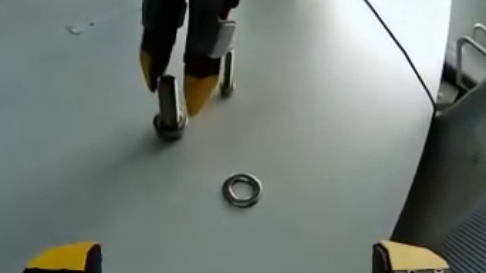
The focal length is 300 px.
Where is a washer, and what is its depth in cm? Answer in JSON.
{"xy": [240, 188], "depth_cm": 27.1}
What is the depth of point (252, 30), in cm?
52.9
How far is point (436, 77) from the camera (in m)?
0.46
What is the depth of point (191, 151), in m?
0.30
